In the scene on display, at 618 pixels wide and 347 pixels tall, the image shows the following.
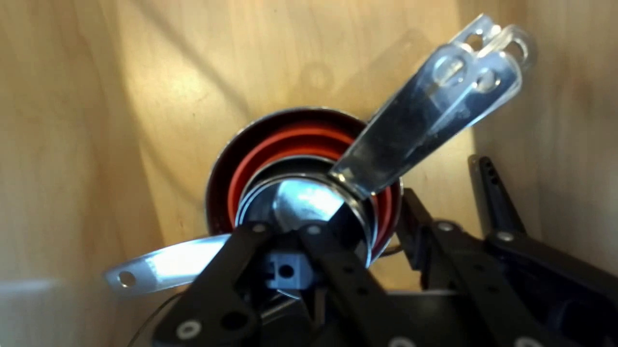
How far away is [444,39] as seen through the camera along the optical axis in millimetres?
192

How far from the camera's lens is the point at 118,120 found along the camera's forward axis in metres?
0.196

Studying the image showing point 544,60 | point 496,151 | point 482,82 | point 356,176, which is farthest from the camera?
point 496,151

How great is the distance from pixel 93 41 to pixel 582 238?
0.881 feet

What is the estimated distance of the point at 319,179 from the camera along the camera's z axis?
0.427 ft

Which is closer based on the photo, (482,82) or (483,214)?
(482,82)

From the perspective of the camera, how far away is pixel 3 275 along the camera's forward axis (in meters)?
0.129

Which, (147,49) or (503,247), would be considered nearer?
(503,247)

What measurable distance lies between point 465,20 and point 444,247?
0.456ft

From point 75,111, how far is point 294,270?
0.155 meters

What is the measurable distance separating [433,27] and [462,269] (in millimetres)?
144

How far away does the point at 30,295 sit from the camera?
0.139 metres

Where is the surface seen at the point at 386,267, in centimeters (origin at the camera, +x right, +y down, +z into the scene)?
(2.1, 2.6, 9.7)

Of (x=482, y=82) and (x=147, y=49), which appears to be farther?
(x=147, y=49)

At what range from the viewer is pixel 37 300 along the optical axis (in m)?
0.141

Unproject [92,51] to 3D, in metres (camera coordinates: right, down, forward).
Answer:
(-0.117, -0.066, 0.189)

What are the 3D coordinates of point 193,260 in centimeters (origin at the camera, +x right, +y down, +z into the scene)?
(-4.8, 3.5, 14.6)

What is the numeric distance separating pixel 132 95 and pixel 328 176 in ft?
0.424

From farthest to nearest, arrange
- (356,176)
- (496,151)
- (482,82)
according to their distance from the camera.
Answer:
1. (496,151)
2. (356,176)
3. (482,82)

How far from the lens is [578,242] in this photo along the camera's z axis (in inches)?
6.90

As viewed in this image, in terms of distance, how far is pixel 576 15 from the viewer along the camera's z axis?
0.511 ft

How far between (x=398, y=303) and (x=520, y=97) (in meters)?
0.161

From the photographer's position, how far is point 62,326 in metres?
0.151
